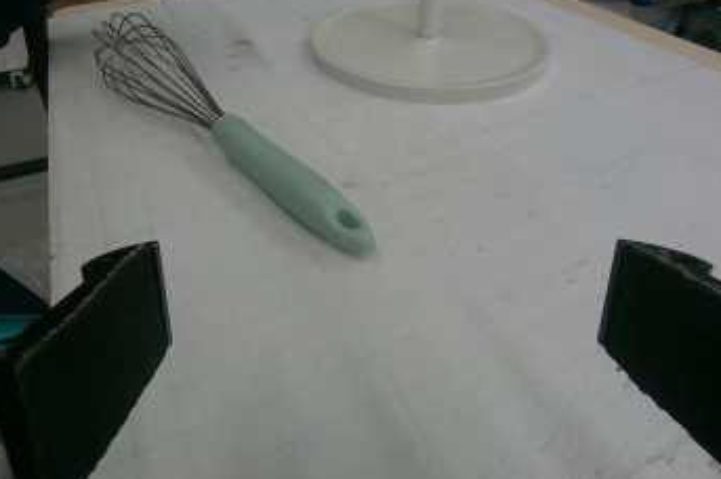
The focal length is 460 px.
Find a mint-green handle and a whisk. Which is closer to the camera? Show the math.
Mint-green handle: at (307, 196), depth ≈ 23.2 cm
Whisk: at (150, 74), depth ≈ 37.9 cm
Compare the depths: 23.2 < 37.9
Closer to the camera: mint-green handle
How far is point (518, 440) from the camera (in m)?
0.163
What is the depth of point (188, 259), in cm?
23.0
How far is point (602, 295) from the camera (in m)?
0.209
